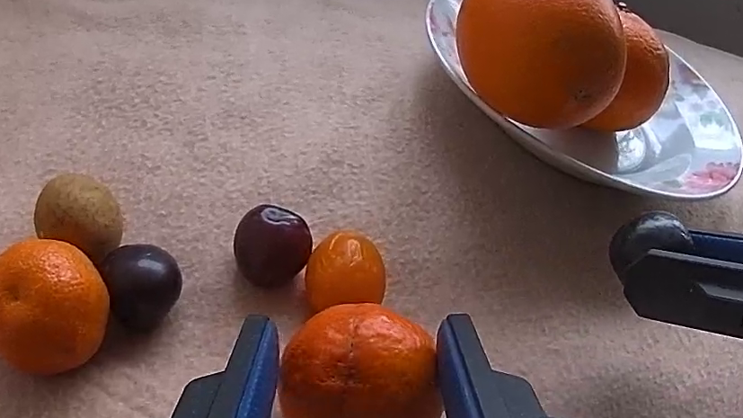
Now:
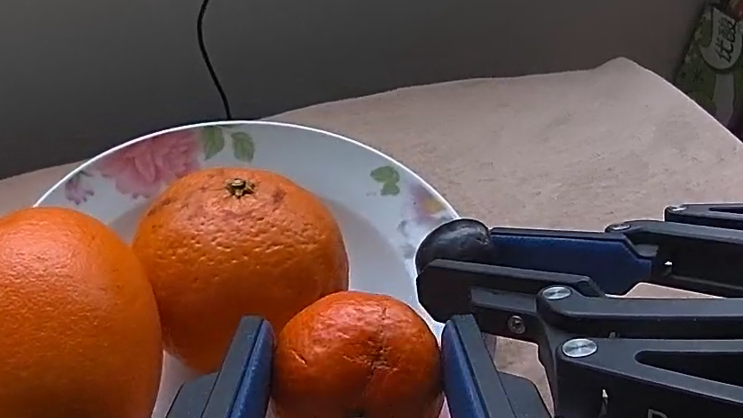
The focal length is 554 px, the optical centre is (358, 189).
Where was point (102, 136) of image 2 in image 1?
hidden
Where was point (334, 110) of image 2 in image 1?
hidden
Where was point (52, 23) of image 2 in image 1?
out of view
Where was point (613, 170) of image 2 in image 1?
out of view
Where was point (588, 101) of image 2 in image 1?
out of view
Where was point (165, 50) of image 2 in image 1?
out of view
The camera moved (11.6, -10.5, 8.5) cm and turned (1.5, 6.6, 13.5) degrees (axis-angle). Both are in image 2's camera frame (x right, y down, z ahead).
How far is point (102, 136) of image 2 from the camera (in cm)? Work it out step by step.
In image 1: hidden, so can't triangulate
Estimated depth ≈ 40.4 cm
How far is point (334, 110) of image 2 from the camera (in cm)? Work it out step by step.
In image 1: hidden, so can't triangulate
Estimated depth ≈ 31.5 cm
